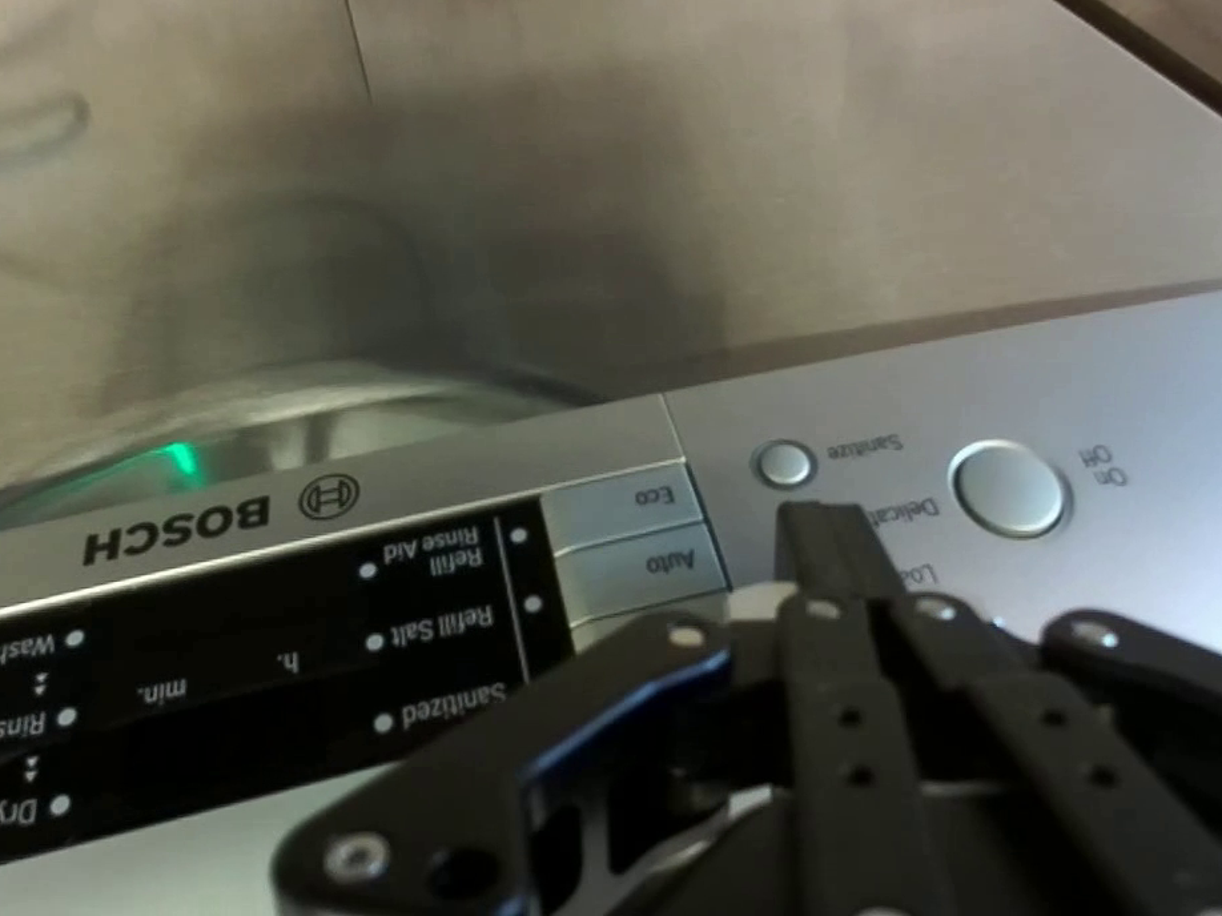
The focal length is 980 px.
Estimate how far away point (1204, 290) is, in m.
0.24
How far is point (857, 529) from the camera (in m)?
0.15
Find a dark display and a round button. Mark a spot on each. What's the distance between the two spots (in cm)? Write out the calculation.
Dark display: pixel (145, 704), depth ≈ 16.7 cm
Round button: pixel (1009, 487), depth ≈ 19.1 cm
Difference across the image ≈ 16.0 cm
Depth difference = 19.1 - 16.7 = 2.4 cm
Distance = √(difference across the image² + depth difference²) = √(16.0² + 2.4²) = 16.2 cm
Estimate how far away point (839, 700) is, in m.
0.10
